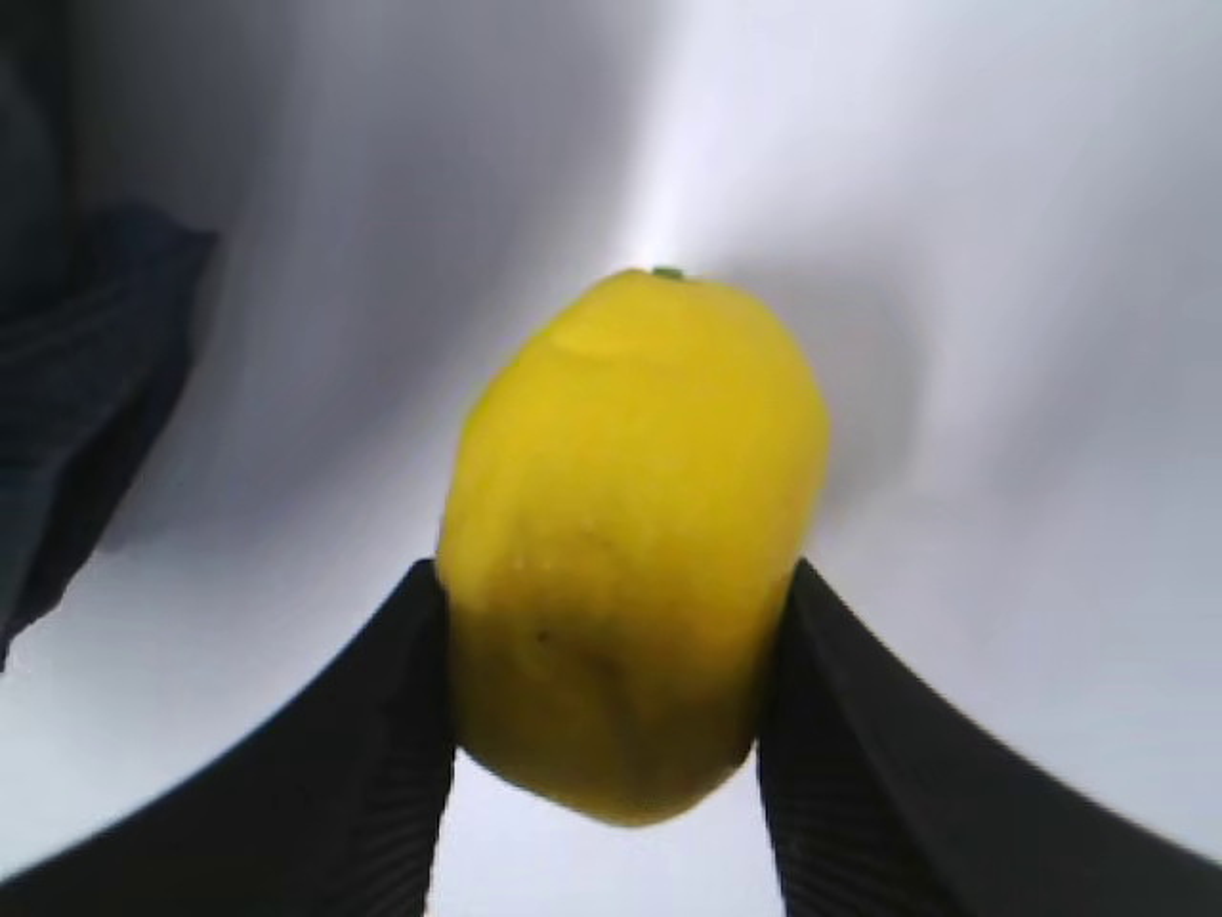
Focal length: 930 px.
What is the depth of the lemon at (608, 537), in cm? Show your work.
Physical size ≈ 4.1 cm
Edges: (450, 494), (787, 586)
Size in pixels = √((787 − 450)² + (586 − 494)²) = 349 px
Distance from the camera = focal length × physical size ÷ size in pixels = 930 × 4.1 ÷ 349 = 10.9 cm
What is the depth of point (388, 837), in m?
0.079
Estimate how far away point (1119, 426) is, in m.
0.144
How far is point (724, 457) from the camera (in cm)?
10.7
